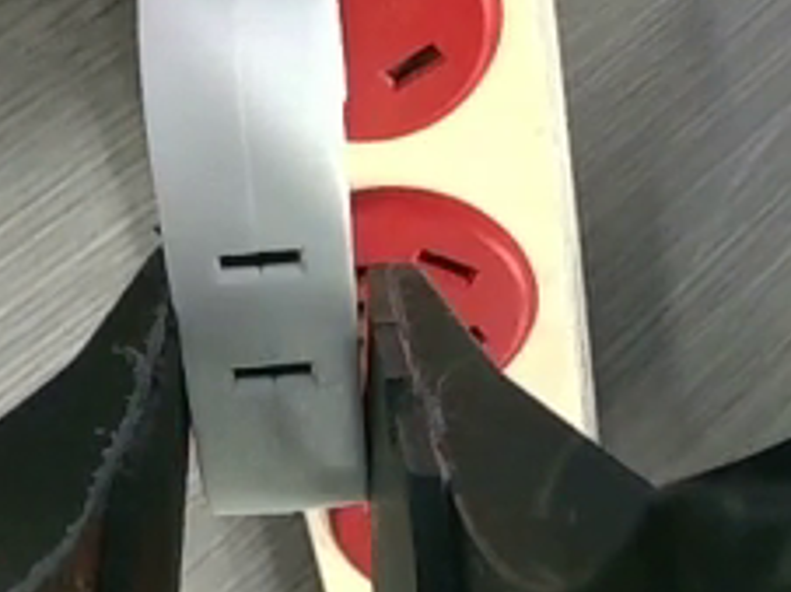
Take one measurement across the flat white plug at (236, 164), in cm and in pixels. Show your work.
Real size ≈ 1.7 cm
Edge pixels: (150, 171), (346, 156)
Apparent size = √((346 − 150)² + (171 − 156)²) = 197 px
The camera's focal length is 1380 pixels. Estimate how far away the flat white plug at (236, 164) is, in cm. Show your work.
Depth = focal length × real size ÷ apparent size = 1380 × 1.7 ÷ 197 = 11.9 cm
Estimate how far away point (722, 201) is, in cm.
29.7
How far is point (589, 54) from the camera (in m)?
0.256
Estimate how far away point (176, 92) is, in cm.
11.7
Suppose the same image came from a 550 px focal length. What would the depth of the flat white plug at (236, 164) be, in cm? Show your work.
Depth = focal length × real size ÷ apparent size = 550 × 1.7 ÷ 197 = 4.7 cm
